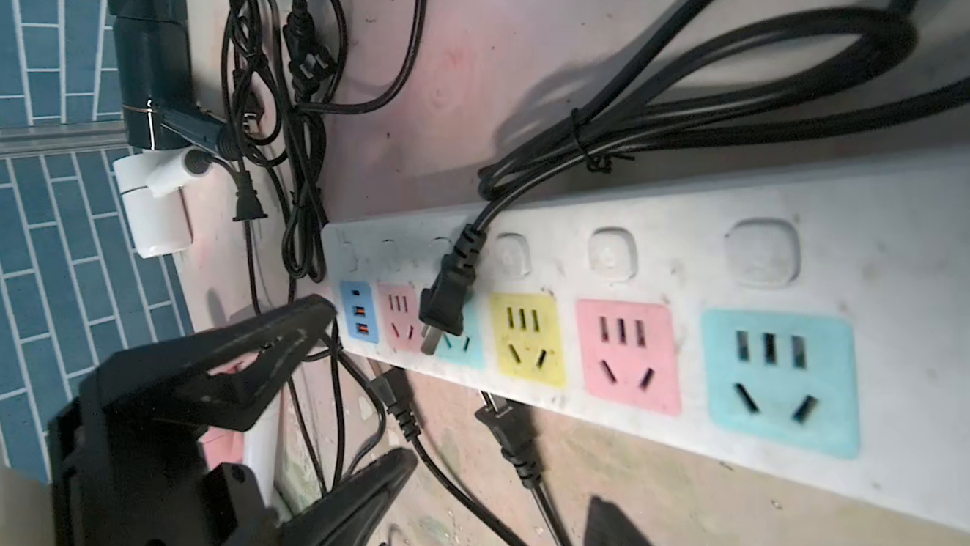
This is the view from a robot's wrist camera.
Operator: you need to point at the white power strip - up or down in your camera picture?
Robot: up
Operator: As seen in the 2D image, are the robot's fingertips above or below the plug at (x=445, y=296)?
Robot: below
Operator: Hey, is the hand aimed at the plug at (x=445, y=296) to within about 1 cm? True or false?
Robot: false
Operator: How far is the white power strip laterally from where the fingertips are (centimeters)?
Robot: right 10.6
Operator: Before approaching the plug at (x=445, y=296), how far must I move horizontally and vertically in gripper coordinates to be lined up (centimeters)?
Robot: right 0.9, then down 2.1
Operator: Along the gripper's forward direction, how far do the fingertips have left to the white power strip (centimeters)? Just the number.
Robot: 2.8
